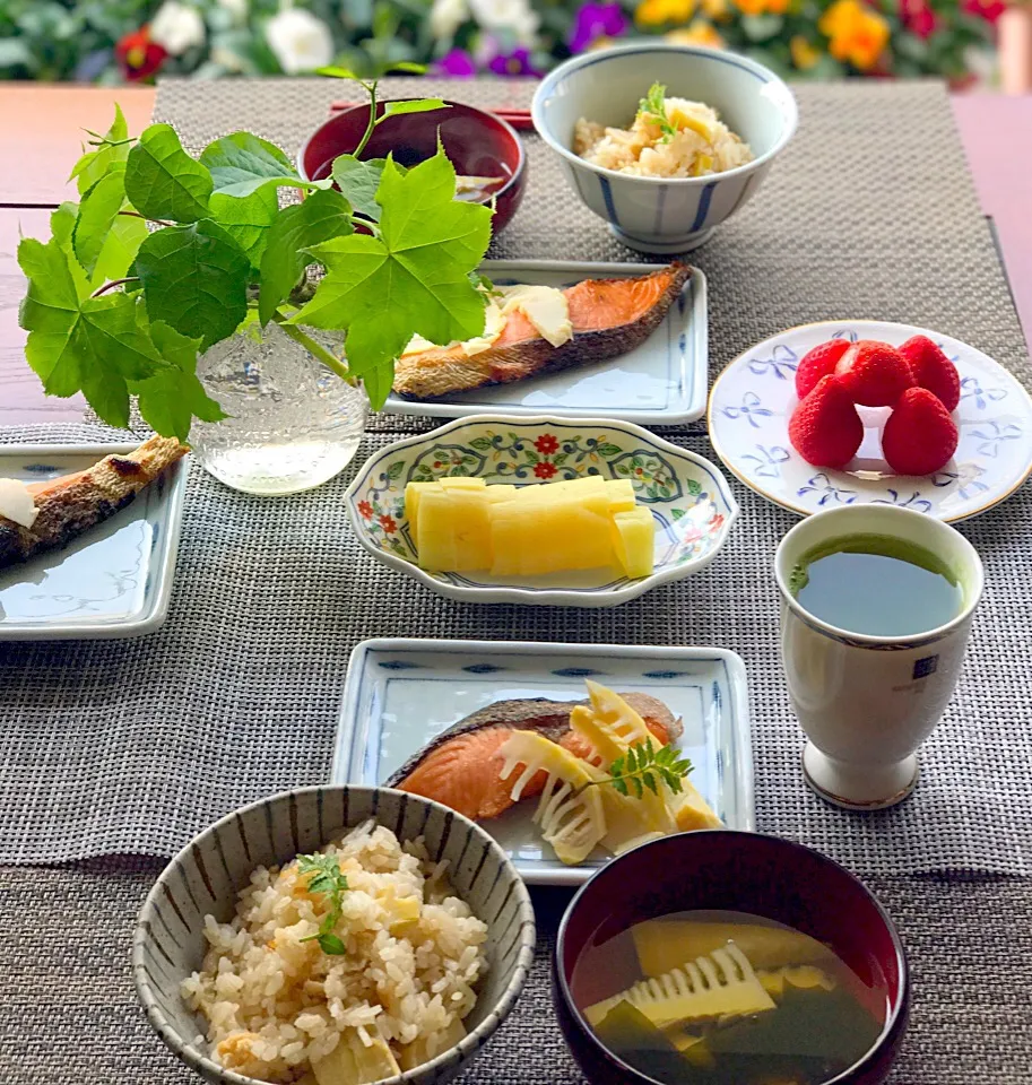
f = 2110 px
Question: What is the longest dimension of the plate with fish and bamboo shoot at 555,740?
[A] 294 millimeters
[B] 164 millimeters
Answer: B

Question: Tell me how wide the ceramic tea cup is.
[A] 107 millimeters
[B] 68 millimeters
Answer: B

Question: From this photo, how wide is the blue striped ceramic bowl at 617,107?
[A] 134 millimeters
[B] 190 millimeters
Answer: A

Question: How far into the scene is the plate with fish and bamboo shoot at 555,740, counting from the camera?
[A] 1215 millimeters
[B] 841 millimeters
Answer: B

